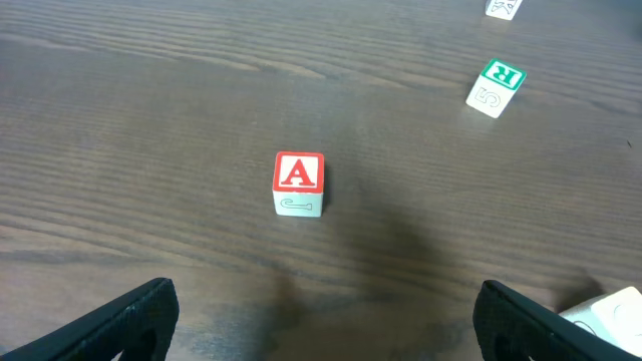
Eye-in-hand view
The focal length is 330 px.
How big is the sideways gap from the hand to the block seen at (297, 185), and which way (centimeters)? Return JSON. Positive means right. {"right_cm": -1.5}
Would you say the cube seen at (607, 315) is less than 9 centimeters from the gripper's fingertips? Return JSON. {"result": false}
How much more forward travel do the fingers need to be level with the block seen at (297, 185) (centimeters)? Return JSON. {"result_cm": 10.1}
